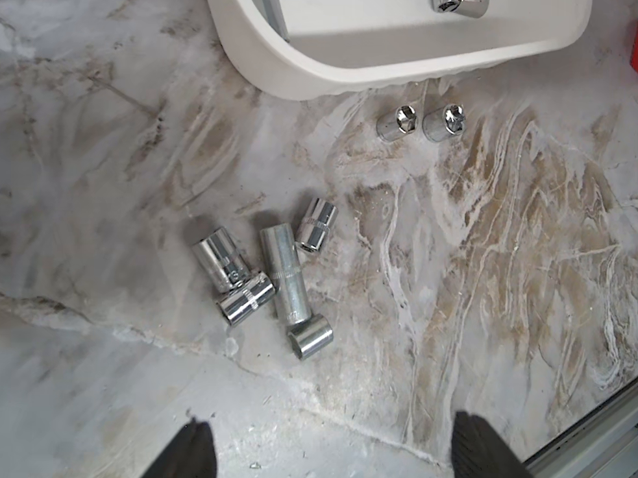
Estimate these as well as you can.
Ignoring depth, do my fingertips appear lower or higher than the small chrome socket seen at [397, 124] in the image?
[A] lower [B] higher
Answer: A
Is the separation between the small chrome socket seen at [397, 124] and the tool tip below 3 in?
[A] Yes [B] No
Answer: B
